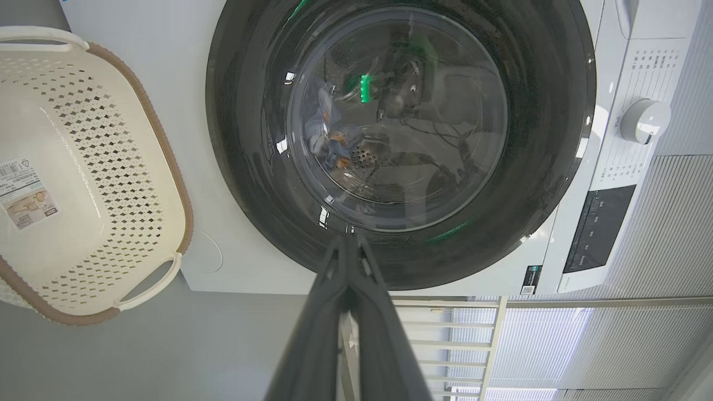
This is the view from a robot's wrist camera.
Where along the depth axis is the basket at (172,170), counting from the camera?
about 37.9 cm
For this image, determine the depth of the surface at (227,150).
about 34.8 cm
camera-to-surface at (229,347) minus camera-to-surface at (194,67)?
about 35.2 cm
Between the basket at (172,170) and the surface at (227,150), how far is it?
about 10.2 cm
Between the surface at (406,69) and the surface at (530,244), how far is it?
about 30.2 cm
Find which of the surface at (216,106) and the surface at (530,244) lies farther from the camera.
the surface at (530,244)
The surface at (61,189) — depth?
about 34.0 cm
